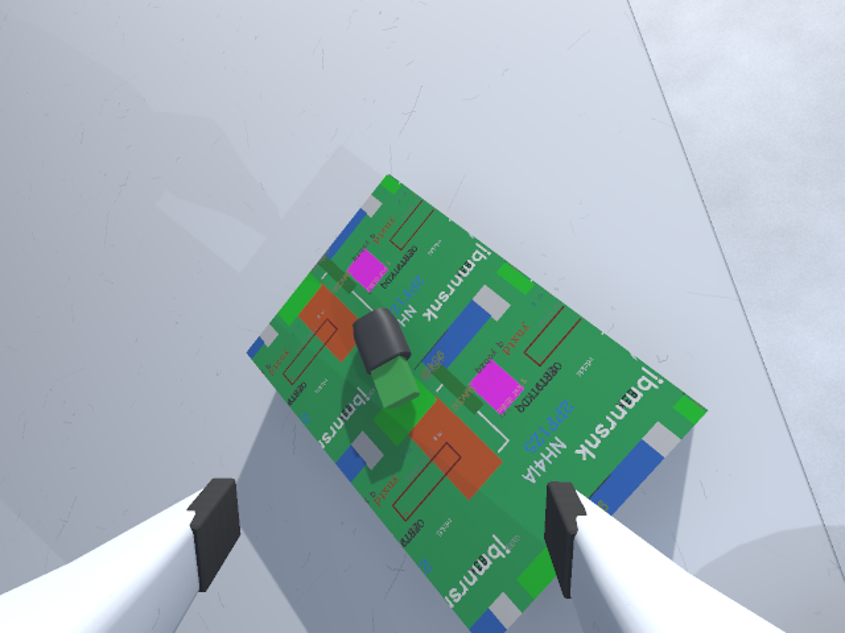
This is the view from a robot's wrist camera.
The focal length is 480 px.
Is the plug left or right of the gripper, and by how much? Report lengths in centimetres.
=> left by 1.0
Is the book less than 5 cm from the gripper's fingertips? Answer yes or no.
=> no
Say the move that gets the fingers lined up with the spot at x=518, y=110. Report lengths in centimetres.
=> right by 5.3 and up by 11.9
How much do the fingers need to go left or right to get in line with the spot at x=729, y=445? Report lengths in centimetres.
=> right by 12.4
